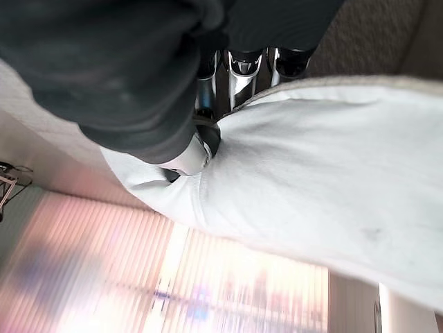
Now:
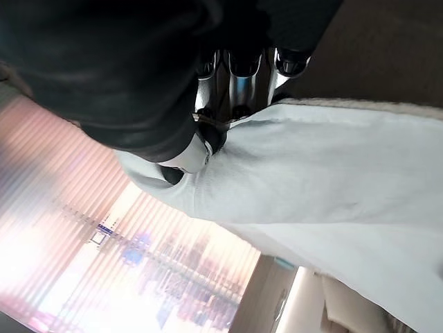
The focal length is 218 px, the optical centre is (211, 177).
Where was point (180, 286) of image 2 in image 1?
[257, 331]
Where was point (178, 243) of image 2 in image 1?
[238, 285]
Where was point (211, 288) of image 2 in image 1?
[290, 323]
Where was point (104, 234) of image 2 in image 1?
[163, 299]
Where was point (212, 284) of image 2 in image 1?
[289, 318]
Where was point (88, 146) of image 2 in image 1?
[121, 218]
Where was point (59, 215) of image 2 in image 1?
[115, 294]
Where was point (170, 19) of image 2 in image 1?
on the gripper
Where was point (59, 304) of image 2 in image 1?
out of view
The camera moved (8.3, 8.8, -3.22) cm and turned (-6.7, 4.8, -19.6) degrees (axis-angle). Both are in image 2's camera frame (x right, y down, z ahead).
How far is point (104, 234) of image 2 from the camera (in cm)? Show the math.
Same point in image 1: (163, 299)
Lens distortion: small
Corrected for the turn = (163, 299) rotated by (6.7, -4.8, 19.6) degrees = (113, 246)
Disparity in y = 246 - 234 = 12 px
Pixels from centre = 246 - 177 = 69 px
Depth = (focal length * move down - pixels from centre * move ahead) / disparity = (218 * 8.8 - 69 * (-3.22)) / 12 = (1918.4 - (-222.18)) / 12 = 2140.58 / 12 = 178.4 cm
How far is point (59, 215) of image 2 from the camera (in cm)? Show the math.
Same point in image 1: (115, 294)
Lens distortion: small
Corrected for the turn = (115, 294) rotated by (6.7, -4.8, 19.6) degrees = (67, 227)
Disparity in y = 227 - 215 = 12 px
Pixels from centre = 227 - 177 = 50 px
Depth = (focal length * move down - pixels from centre * move ahead) / disparity = (218 * 8.8 - 50 * (-3.22)) / 12 = (1918.4 - (-161)) / 12 = 2079.4 / 12 = 173.3 cm
